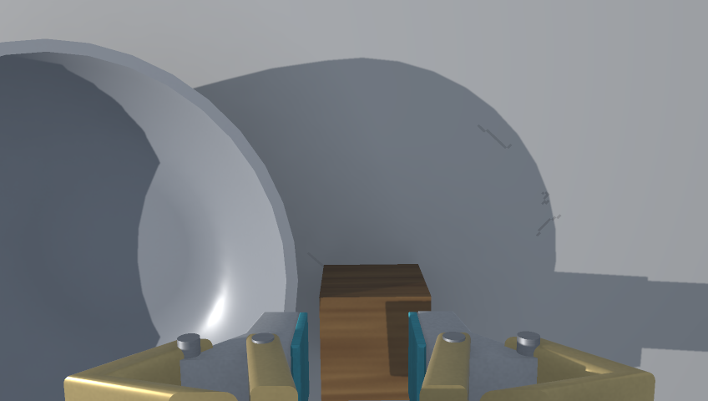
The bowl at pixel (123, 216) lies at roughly 0.18 m from the camera.
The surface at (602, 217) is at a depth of 0.18 m.
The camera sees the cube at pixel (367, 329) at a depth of 0.16 m.
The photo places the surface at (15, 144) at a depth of 0.17 m.
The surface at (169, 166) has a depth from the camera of 0.17 m.
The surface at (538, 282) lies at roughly 0.19 m from the camera.
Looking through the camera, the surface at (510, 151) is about 0.18 m away.
